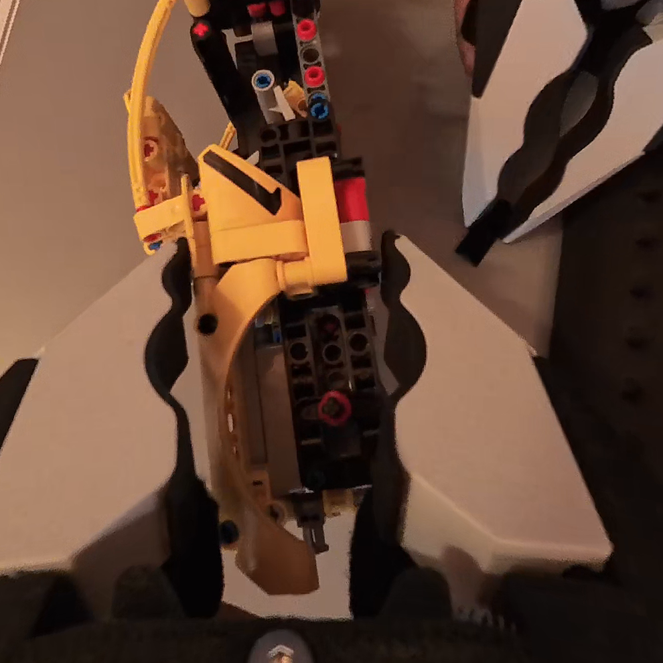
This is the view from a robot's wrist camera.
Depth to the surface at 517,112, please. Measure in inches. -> 7.8in
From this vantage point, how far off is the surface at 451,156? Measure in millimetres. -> 258mm
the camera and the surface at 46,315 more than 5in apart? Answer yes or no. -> Yes
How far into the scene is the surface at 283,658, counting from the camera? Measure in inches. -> 2.1in
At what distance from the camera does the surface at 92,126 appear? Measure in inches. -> 9.9in
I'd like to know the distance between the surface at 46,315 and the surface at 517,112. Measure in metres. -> 0.216m
